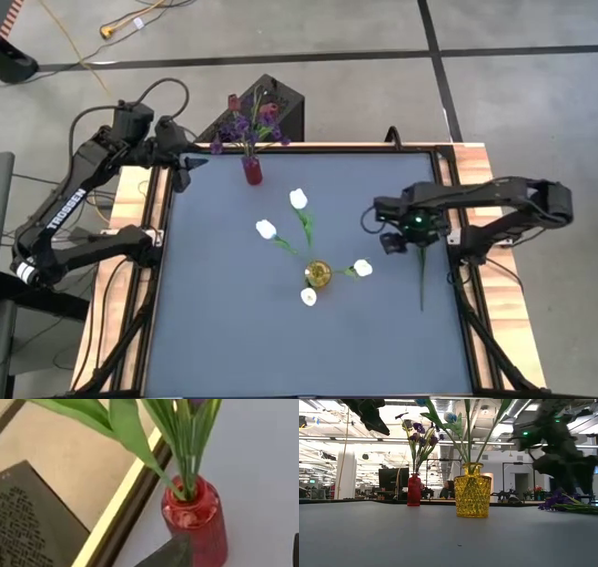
Is the surface at (79,537) farther from the camera than the red vase at (197,520)? Return a boolean.
true
Checking: how far is the surface at (246,406) from my camera right now in cm?
50.6 cm
Which is further into the scene, the surface at (79,509) or the surface at (281,486)?
the surface at (79,509)
